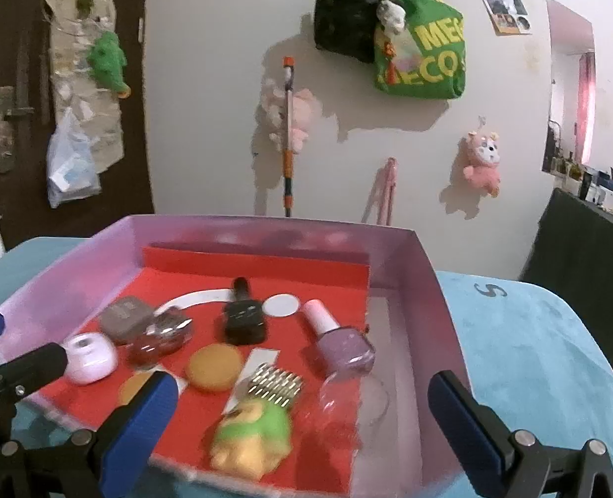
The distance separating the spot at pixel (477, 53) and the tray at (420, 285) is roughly 118.1 cm.
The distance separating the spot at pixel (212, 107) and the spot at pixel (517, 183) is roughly 130.8 cm.
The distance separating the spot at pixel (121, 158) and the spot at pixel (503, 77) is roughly 156.9 cm.
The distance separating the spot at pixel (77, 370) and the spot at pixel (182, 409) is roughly 8.4 cm.
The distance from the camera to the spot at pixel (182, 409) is 16.6 cm.
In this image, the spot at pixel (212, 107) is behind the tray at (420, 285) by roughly 89.4 cm.
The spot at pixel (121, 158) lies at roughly 105.1 cm from the camera.
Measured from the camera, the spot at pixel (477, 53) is 86.2 cm away.
